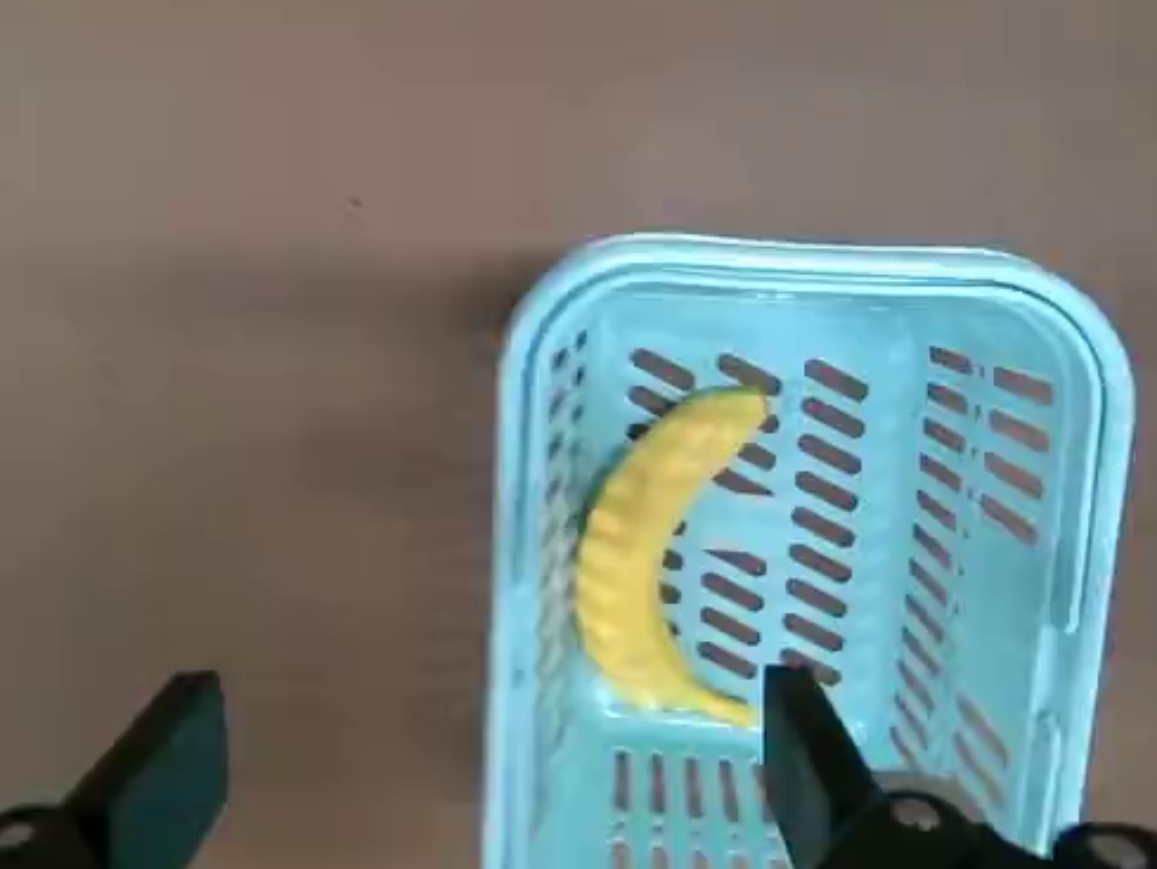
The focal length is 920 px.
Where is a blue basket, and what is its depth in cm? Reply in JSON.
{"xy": [909, 538], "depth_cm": 41.7}
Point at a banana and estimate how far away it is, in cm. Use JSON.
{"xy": [668, 467], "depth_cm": 42.6}
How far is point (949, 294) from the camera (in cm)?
28.1
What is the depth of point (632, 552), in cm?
42.9
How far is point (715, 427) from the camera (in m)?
0.426
